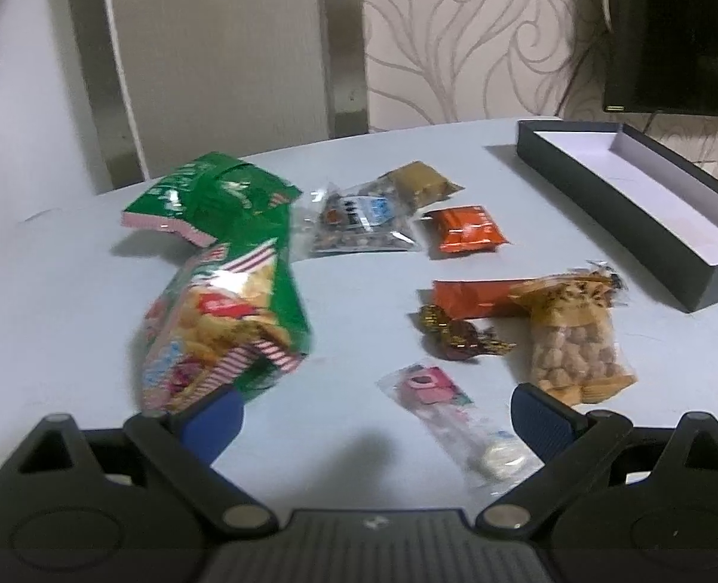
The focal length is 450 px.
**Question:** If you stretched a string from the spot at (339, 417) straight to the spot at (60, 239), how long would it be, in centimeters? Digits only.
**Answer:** 39.1

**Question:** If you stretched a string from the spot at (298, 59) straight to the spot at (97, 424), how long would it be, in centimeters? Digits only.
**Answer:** 51.3

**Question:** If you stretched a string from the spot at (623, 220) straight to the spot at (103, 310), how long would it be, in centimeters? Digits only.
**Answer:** 43.8

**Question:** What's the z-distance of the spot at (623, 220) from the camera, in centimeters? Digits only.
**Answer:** 32.9

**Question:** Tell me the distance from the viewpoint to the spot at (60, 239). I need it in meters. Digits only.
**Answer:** 0.412

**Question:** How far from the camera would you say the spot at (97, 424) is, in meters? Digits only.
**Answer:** 0.228

